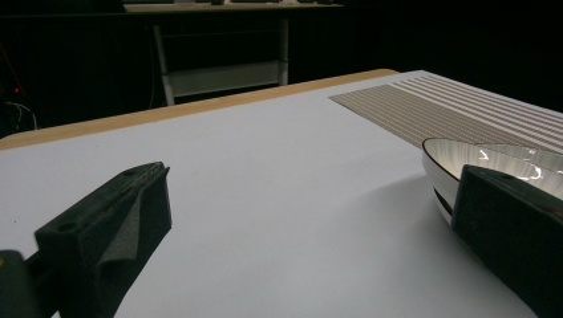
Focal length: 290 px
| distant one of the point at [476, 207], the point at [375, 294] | point at [375, 294] |
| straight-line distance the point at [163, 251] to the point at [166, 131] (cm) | 21.4 |
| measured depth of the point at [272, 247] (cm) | 23.4 |
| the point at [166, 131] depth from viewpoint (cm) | 39.8 |
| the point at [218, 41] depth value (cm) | 170.2 |
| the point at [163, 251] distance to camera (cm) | 22.8 |
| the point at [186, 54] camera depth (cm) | 165.2 |
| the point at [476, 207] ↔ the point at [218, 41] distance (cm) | 182.2 |
